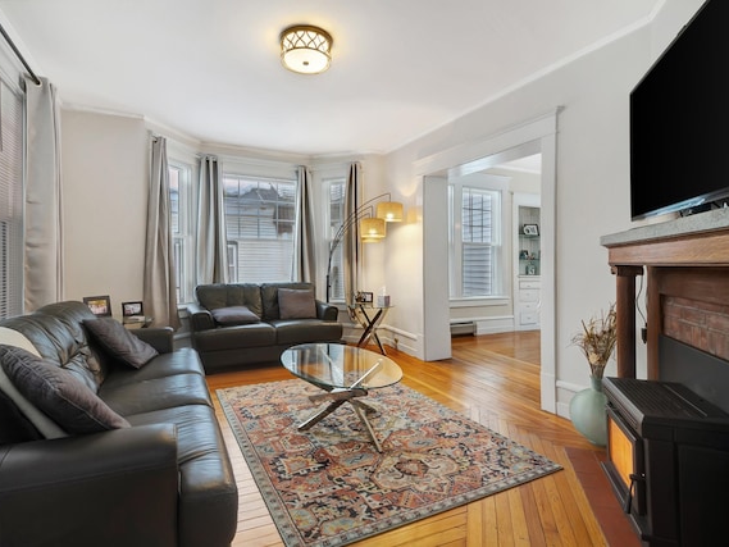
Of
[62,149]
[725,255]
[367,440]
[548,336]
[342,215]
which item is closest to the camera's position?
[725,255]

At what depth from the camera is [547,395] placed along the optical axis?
2.95 meters

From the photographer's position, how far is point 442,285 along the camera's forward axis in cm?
452

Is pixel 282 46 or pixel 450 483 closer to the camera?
pixel 450 483

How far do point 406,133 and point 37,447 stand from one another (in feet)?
14.3

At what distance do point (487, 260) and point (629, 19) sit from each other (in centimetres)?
430

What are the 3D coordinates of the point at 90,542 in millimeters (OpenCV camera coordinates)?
(-764, 748, 996)

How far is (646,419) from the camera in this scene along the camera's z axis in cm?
131

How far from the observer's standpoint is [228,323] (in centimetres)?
402

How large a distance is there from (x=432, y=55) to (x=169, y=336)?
2.99 metres

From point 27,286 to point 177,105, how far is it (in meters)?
2.10

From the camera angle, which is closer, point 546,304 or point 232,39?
point 232,39

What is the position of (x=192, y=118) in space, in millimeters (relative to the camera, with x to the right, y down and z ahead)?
(-1866, -1678, 3929)

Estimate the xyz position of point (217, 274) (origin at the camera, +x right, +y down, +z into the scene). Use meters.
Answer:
(-1.92, 0.02, 4.72)

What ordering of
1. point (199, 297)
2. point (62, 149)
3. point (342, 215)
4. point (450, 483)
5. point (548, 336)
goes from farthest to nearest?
point (342, 215) > point (199, 297) > point (62, 149) > point (548, 336) > point (450, 483)

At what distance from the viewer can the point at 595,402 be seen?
7.55ft

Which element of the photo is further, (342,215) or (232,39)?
(342,215)

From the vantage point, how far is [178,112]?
3759 mm

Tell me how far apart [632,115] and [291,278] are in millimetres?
4242

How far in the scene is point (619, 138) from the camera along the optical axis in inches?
97.8

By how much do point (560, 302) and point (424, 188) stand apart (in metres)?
2.10

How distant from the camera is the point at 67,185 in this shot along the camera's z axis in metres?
3.55

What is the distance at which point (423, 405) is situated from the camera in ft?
9.84
